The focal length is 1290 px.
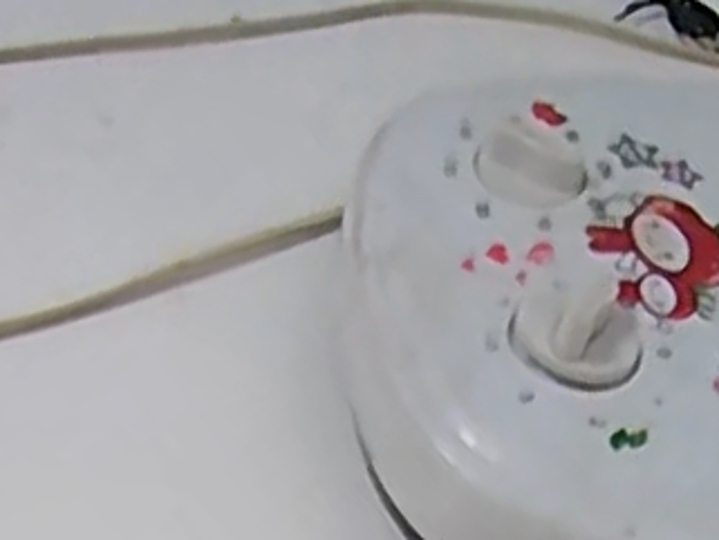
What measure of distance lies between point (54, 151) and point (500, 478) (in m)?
0.20

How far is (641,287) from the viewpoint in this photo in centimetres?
32.6

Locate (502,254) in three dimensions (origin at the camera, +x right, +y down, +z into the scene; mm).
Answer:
(36, -4, 331)

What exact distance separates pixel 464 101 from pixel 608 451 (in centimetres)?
13.5

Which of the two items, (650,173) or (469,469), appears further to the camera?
(650,173)

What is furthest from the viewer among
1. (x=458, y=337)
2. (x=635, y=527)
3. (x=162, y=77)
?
(x=162, y=77)

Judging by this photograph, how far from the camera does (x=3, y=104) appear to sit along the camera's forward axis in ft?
1.37

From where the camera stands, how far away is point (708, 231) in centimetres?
34.7

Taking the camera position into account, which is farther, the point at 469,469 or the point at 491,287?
the point at 491,287

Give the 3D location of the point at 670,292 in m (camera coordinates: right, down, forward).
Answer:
(0.077, 0.006, 0.326)

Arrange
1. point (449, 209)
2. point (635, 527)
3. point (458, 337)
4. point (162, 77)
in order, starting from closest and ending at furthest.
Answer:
point (635, 527)
point (458, 337)
point (449, 209)
point (162, 77)

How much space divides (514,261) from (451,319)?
29mm

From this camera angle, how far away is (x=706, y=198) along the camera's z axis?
35.8 cm

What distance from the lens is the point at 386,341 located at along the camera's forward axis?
0.30 meters

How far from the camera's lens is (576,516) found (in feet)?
0.91

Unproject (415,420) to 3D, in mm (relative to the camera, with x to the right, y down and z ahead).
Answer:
(12, 34, 292)

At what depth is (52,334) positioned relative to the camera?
1.150 feet

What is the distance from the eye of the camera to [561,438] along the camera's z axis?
28.8cm

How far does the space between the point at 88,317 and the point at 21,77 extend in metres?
0.11

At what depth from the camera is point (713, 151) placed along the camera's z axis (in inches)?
14.71

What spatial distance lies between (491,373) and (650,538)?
0.05m

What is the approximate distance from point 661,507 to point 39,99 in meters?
0.25

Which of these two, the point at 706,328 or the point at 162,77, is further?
the point at 162,77
